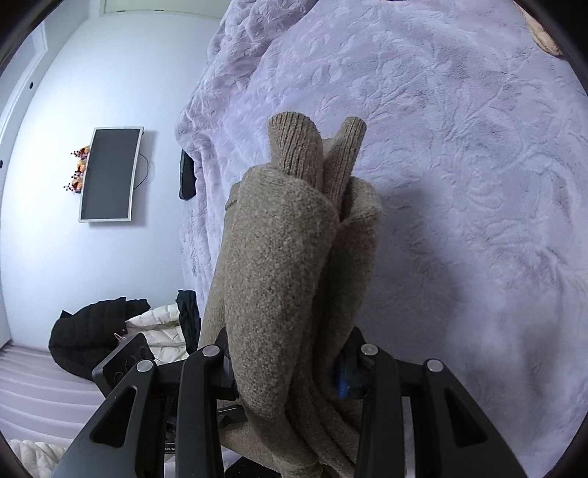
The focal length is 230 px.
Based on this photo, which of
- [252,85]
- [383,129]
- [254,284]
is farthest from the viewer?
[252,85]

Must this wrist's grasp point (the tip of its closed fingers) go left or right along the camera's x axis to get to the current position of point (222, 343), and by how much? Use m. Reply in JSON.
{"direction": "left", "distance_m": 0.028}

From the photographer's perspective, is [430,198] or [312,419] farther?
[430,198]

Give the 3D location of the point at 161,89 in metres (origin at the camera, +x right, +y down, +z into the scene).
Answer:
(-1.086, -1.374, 1.332)

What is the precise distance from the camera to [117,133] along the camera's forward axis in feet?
3.731

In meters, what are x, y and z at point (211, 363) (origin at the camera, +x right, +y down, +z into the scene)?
(-0.028, 0.042, 0.072)

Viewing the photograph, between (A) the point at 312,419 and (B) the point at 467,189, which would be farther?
(B) the point at 467,189

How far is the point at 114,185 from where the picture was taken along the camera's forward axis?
1.165 m

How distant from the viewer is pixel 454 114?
12.1 cm

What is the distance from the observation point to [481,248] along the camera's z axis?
120mm

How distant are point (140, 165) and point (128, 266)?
0.736 meters

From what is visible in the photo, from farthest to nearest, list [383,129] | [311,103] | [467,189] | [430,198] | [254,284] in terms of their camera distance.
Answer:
[311,103], [383,129], [430,198], [467,189], [254,284]

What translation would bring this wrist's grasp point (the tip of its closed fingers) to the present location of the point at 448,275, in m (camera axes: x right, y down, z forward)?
(0.118, -0.018, 0.008)

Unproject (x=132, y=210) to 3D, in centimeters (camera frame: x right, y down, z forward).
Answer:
(-109.7, -28.1, 129.6)

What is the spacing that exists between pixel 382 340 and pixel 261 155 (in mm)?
336

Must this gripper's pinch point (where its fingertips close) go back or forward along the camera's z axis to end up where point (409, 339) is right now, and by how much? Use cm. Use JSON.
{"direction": "forward", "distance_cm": 3.0}

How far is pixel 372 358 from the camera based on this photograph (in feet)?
0.240

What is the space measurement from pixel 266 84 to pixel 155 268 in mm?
1429

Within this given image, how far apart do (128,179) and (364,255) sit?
1692mm

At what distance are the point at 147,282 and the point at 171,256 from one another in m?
0.264

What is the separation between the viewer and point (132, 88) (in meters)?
1.175

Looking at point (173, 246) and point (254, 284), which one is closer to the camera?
point (254, 284)

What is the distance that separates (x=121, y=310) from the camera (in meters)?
1.009

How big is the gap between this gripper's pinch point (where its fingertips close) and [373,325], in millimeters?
106

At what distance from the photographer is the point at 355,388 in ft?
0.213

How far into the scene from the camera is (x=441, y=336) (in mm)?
136

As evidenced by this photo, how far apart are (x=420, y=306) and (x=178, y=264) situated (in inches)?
62.66
